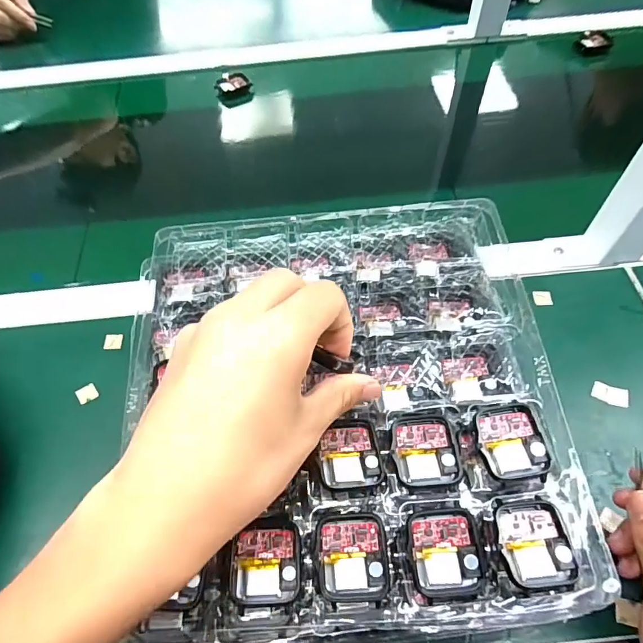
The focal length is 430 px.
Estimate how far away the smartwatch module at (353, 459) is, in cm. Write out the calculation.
Opposite edges: (354, 422), (354, 488)
Physical span ~ 3.9 cm
Span in pixels = 488 - 422 = 66 px
Distance from the camera = focal length * physical span / span in pixels = 430 * 3.9 / 66 = 25.4 cm
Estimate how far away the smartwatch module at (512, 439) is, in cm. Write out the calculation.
Opposite edges: (477, 445), (545, 445)
Physical span ~ 4.0 cm
Span in pixels = 545 - 477 = 68 px
Distance from the camera = focal length * physical span / span in pixels = 430 * 4.0 / 68 = 25.3 cm
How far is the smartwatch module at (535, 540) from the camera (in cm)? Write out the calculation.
Opposite edges: (534, 501), (534, 590)
Physical span ~ 4.8 cm
Span in pixels = 590 - 501 = 89 px
Distance from the camera = focal length * physical span / span in pixels = 430 * 4.8 / 89 = 23.2 cm
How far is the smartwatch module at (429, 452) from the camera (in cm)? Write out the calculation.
Opposite edges: (425, 417), (425, 487)
Physical span ~ 4.1 cm
Span in pixels = 487 - 417 = 70 px
Distance from the camera = focal length * physical span / span in pixels = 430 * 4.1 / 70 = 25.2 cm
